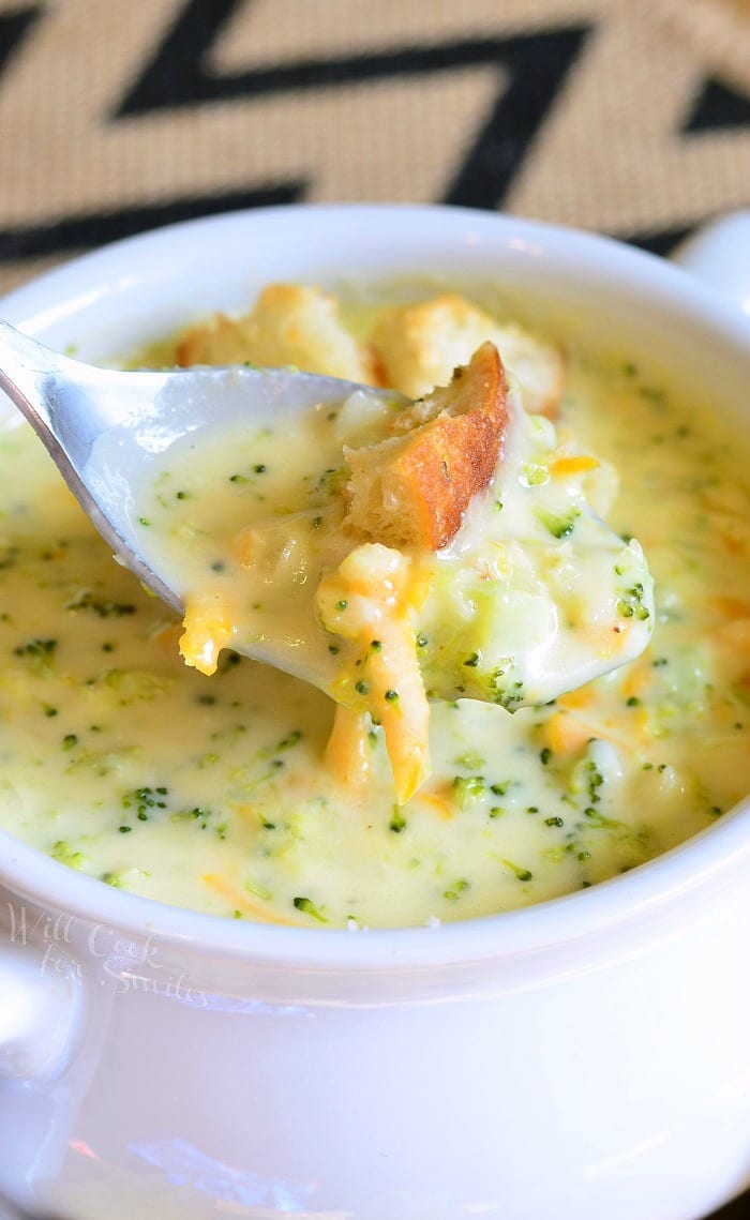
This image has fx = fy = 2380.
the crusty bread piece at (432, 460) z-depth:
25.0 centimeters
